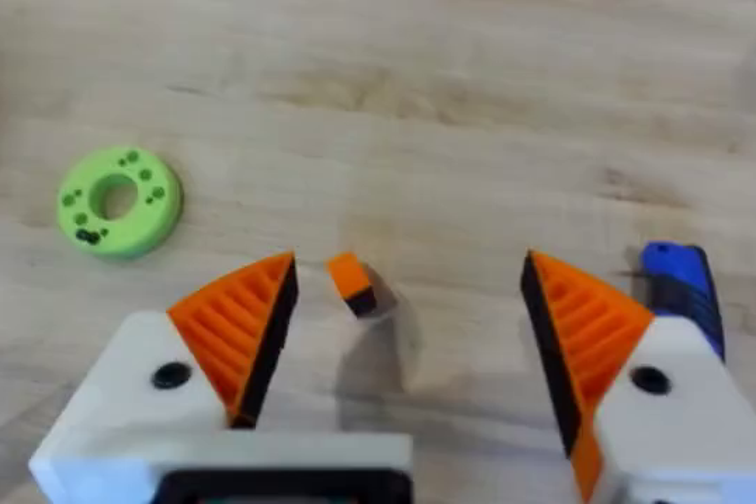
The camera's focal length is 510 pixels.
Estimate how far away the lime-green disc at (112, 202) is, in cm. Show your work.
Actual span ≈ 9.4 cm
Opposite edges: (58, 202), (180, 202)
Span in pixels = 180 - 58 = 122 px
Distance = focal length · actual span / span in pixels = 510 · 9.4 / 122 = 39.3 cm
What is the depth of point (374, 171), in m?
0.42
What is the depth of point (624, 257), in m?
0.40
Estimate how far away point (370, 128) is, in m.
0.44
